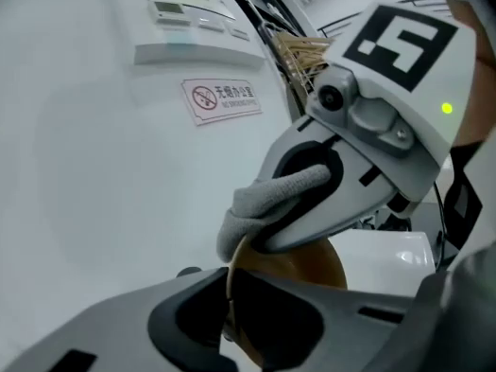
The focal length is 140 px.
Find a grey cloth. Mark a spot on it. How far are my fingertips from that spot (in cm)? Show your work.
Where the fingertips would meet: pixel (240, 266), depth ≈ 11.0 cm
Grey cloth: pixel (262, 203), depth ≈ 8.6 cm
Forward = object depth − fingertip depth = 8.6 − 11.0 = -2.4 cm
Right of the fingertips ≈ 1.1 cm
Down from the fingertips ≈ -5.2 cm
Total distance = √(forward² + right² + down²) = √((-2.4)² + 1.1² + (-5.2)²) = 5.8 cm
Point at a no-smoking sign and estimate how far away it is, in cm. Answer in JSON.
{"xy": [213, 100], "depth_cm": 30.5}
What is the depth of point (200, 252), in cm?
28.0
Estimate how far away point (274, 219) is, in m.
0.092
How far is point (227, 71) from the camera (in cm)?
32.6
